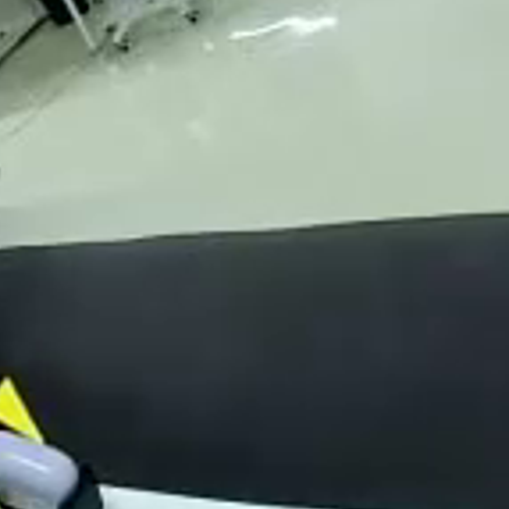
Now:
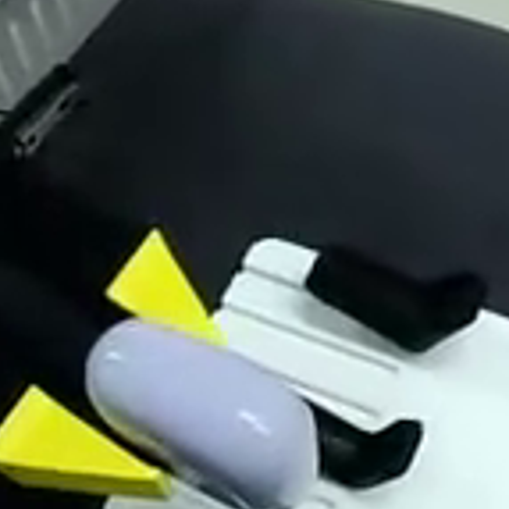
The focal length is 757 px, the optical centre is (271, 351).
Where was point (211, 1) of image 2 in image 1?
[5, 283]
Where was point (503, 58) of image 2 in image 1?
[208, 260]
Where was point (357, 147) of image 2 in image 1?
[82, 380]
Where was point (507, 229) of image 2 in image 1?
[184, 415]
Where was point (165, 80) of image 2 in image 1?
out of view
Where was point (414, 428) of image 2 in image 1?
out of view
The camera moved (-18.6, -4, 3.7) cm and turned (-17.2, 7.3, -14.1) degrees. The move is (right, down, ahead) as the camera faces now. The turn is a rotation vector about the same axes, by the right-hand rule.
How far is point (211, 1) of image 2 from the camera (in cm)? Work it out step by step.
In image 1: (5, 283)
Lens distortion: too large to triangulate
Depth by eye ≈ 42.1 cm
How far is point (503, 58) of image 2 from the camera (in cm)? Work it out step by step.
In image 1: (208, 260)
Lens distortion: too large to triangulate
Depth by eye ≈ 36.9 cm
